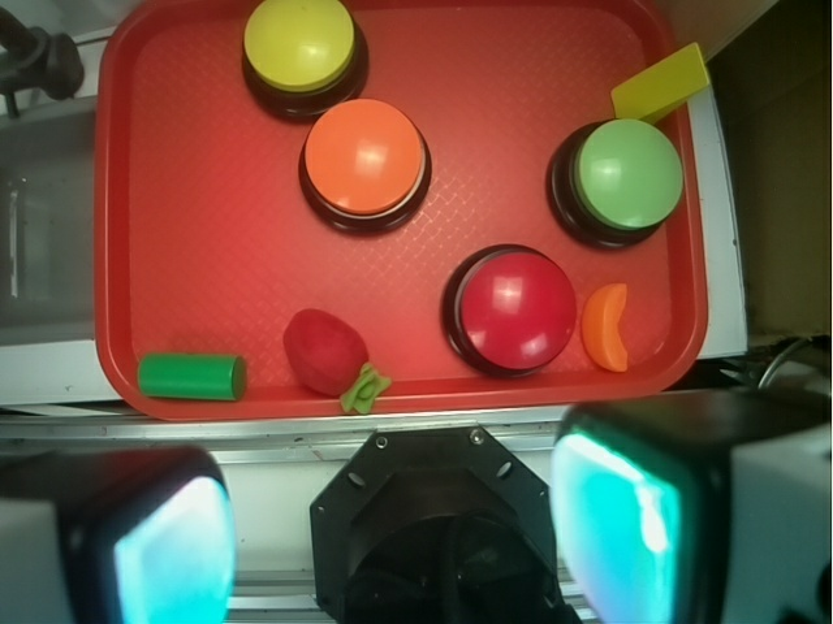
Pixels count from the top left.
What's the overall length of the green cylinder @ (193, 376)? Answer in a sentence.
It comes to about 0.069m.
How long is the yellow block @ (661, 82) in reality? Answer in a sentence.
I'd guess 0.064m.
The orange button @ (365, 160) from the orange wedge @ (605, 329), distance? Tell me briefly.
Looks like 0.191m.
